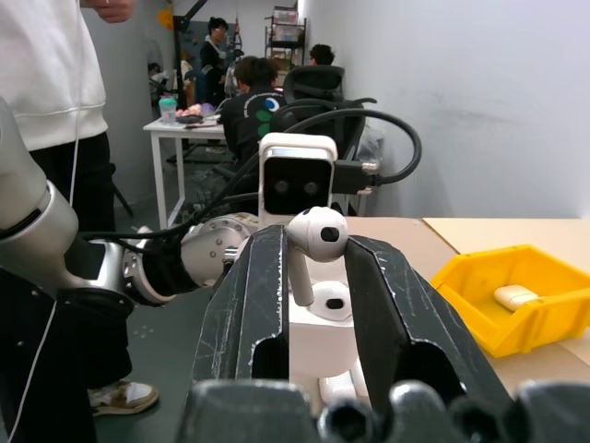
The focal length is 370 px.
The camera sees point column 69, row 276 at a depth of 30.1cm.
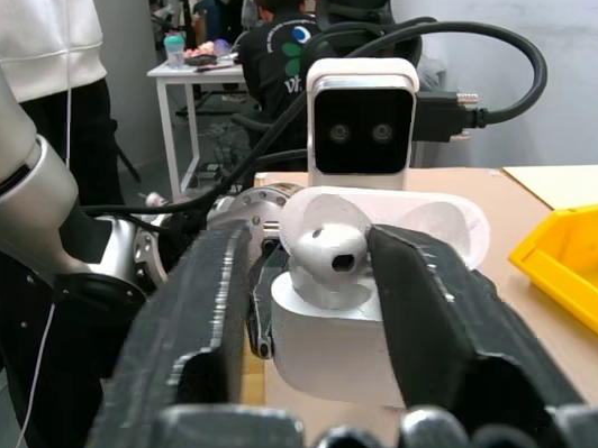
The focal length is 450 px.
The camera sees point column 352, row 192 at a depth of 11.4cm.
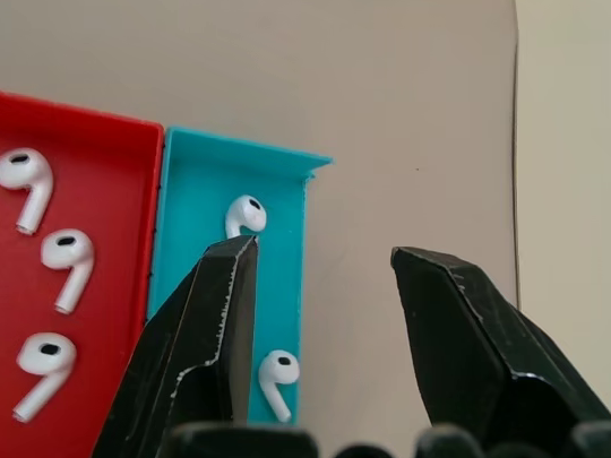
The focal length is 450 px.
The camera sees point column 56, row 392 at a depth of 16.8cm.
